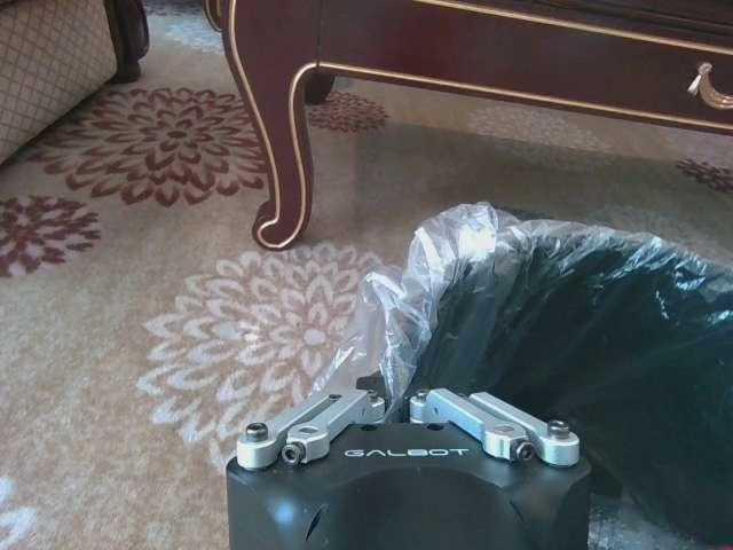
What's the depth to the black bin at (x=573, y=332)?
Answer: 0.259 m
